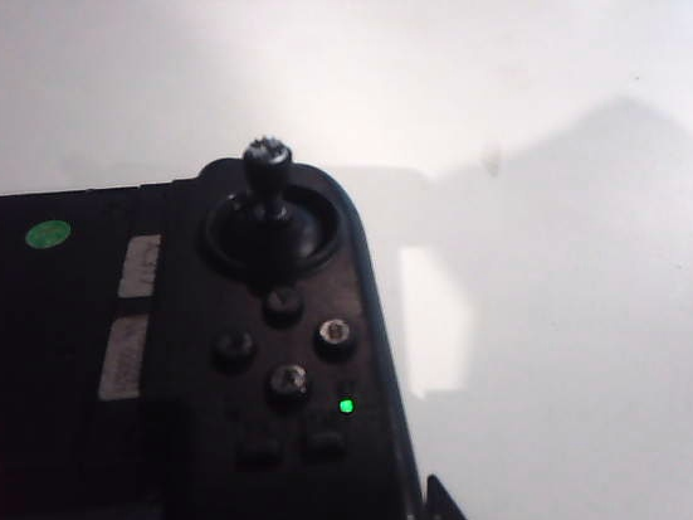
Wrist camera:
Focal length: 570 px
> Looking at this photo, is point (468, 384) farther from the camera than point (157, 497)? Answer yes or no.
Yes
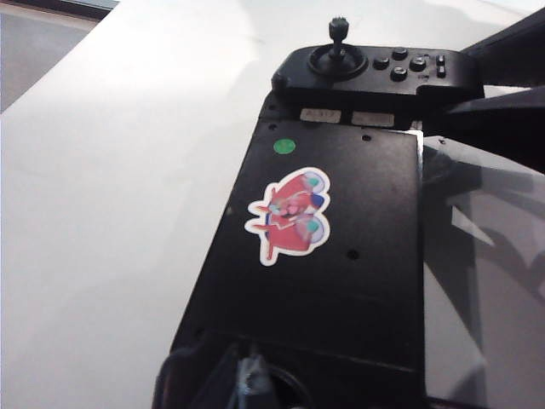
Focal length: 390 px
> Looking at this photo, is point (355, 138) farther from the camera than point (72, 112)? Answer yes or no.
No
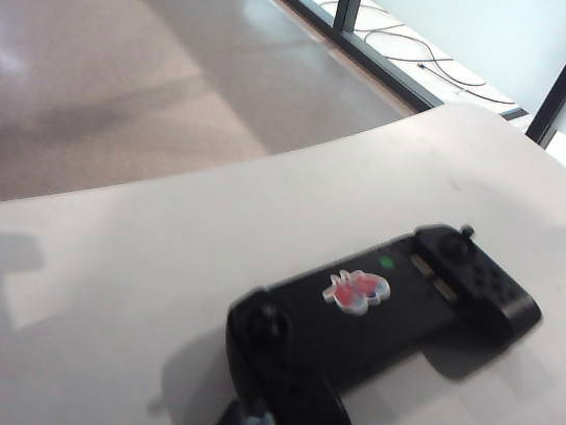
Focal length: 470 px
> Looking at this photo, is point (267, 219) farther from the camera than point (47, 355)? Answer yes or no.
Yes
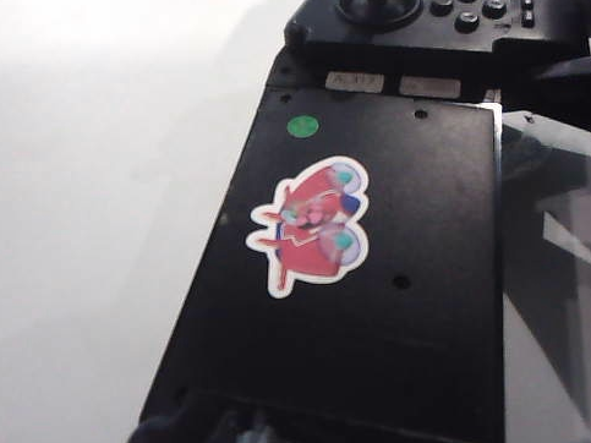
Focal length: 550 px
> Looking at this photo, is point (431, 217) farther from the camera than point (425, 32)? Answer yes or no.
No
